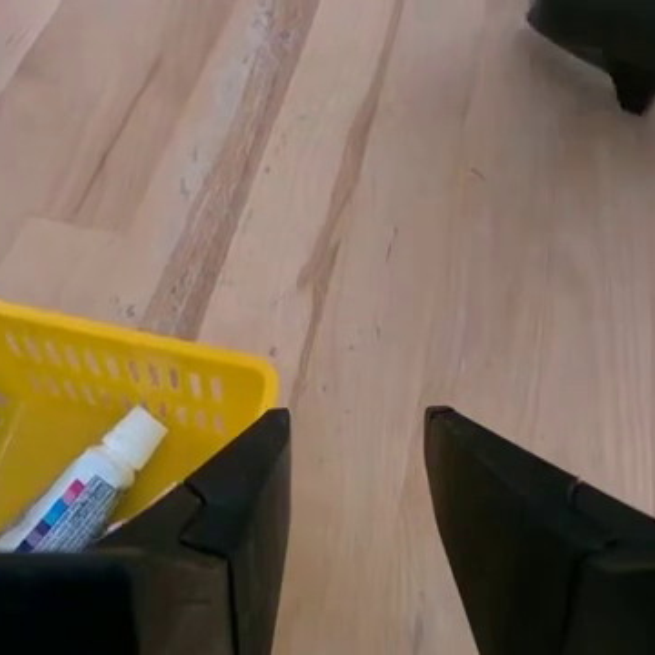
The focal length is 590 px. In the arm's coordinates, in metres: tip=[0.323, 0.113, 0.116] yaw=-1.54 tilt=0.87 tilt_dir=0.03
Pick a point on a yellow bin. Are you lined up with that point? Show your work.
Yellow bin: pixel (26, 428)
Going straight down, the gripper lands at: (329, 541)
Gap right in the picture ~ -0.114 m
Gap up in the picture ~ 0.038 m
Picture right, in the arm's axes = (cos(yaw), sin(yaw)) = (cos(-1.54), sin(-1.54)) = (0.031, -1.000)
Picture up, in the arm's axes = (-sin(yaw), cos(yaw)) = (1.000, 0.031)
Move = gap right * picture right + gap up * picture up = -0.114 * (0.031, -1.000) + 0.038 * (1.000, 0.031) = (0.034, 0.115) m
New position = tip + move = (0.323, 0.113) + (0.034, 0.115) = (0.357, 0.228) m
Distance to move = sqrt(0.034**2 + 0.115**2) = 0.120 m
Lined up (within 0.02 m)? 0.120 >= 0.02, so no
